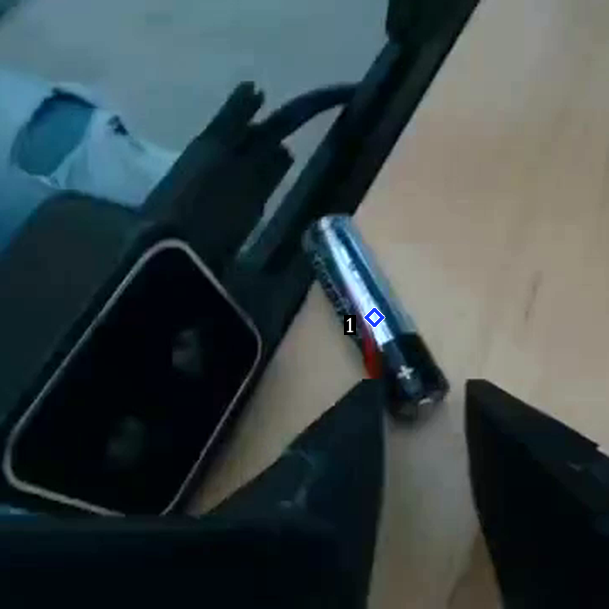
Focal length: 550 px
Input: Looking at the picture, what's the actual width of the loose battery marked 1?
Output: Probably around 0.5 in.
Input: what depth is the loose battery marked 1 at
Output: 4.8 in or so.
